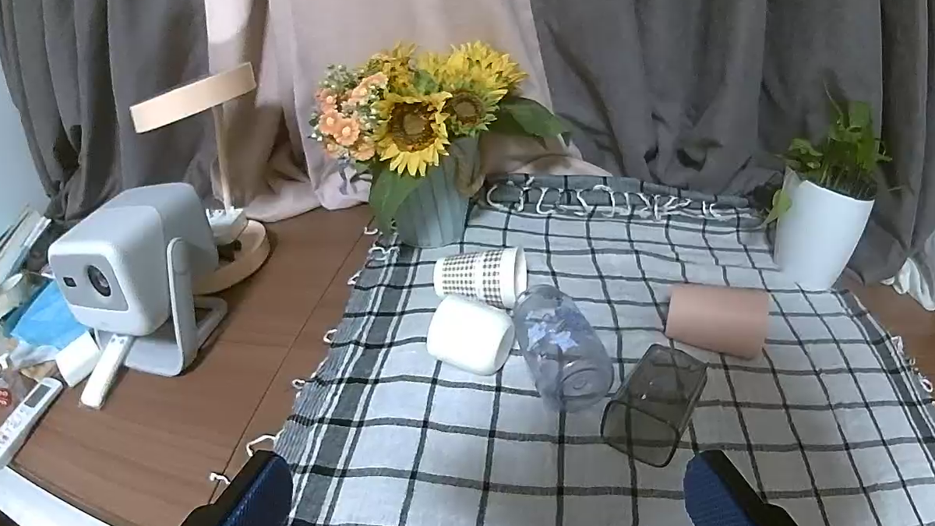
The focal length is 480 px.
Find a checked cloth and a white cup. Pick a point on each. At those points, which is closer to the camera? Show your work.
Checked cloth: at (464, 518), depth ≈ 34.5 cm
White cup: at (469, 335), depth ≈ 43.8 cm
Compare the depths: 34.5 < 43.8
Closer: checked cloth
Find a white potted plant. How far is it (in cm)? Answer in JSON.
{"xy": [824, 202], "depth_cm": 49.2}
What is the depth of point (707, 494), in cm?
9.5
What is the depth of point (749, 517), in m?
0.077
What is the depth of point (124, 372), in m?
0.472
